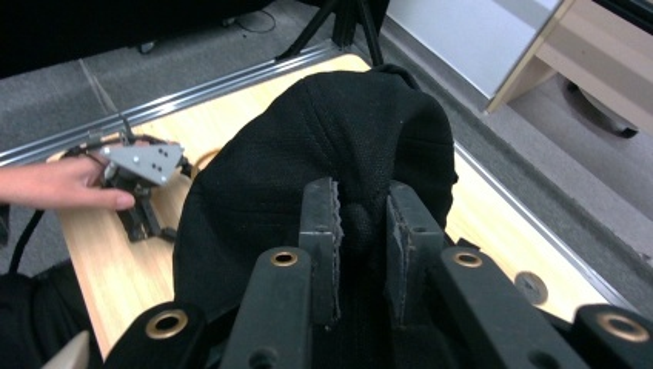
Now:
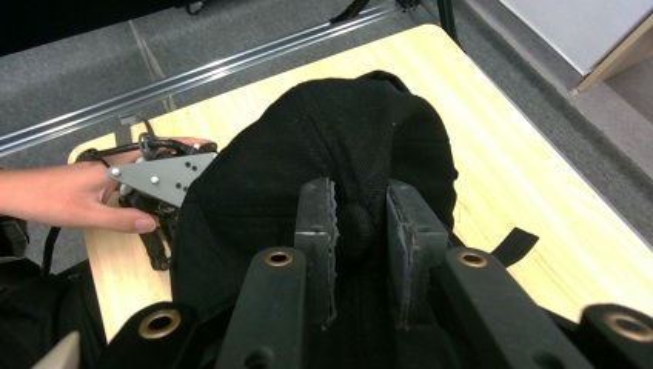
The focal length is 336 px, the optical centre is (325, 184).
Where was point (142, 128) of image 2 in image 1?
[113, 135]
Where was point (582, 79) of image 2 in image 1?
[489, 102]
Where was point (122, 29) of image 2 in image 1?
[72, 68]
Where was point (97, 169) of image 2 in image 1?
[82, 162]
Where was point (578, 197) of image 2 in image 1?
[465, 175]
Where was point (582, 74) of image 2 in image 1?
[489, 98]
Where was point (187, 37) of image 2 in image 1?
[139, 74]
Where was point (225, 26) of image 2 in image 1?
[176, 64]
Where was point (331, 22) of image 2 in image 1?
[276, 59]
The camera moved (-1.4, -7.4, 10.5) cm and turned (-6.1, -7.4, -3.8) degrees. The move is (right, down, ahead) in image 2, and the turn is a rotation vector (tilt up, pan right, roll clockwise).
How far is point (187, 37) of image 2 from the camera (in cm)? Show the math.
Same point in image 1: (139, 74)
Lens distortion: small
Corrected for the turn = (139, 74) rotated by (6.1, 7.4, 3.8) degrees = (194, 30)
Shift in x = 194 - 187 = 7 px, too small to triangulate
Estimated depth ≈ 136.3 cm
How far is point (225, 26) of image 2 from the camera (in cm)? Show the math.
Same point in image 1: (176, 64)
Lens distortion: small
Corrected for the turn = (176, 64) rotated by (6.1, 7.4, 3.8) degrees = (229, 20)
Shift in y = 20 - 26 = -6 px, too small to triangulate
Estimated depth ≈ 140.1 cm
